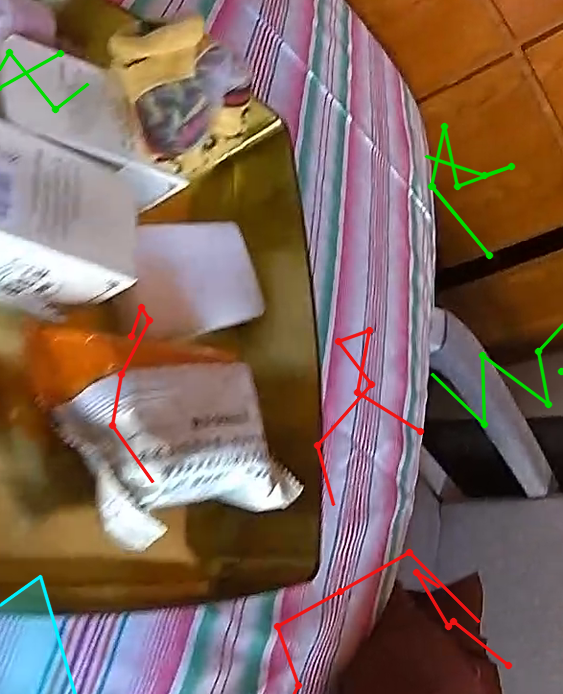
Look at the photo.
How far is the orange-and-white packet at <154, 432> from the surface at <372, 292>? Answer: The distance is about 13.2 in.
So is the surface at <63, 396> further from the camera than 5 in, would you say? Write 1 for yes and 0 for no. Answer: 1
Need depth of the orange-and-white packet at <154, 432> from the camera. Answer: Depth: 7.9 in.
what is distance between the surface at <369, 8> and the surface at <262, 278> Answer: It comes to 27.2 in.
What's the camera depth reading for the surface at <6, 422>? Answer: Maybe 8.7 in.
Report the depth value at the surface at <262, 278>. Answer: 13.6 in.
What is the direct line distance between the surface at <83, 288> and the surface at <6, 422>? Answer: Just about 2.6 in.
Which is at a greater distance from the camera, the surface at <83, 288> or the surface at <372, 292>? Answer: The surface at <372, 292> is more distant.
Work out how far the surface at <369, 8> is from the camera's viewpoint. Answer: Roughly 32.1 in from the viewpoint.
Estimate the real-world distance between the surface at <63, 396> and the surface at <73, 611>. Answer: They're about 3.1 in apart.
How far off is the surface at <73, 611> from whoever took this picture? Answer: I'd estimate 6.7 in.
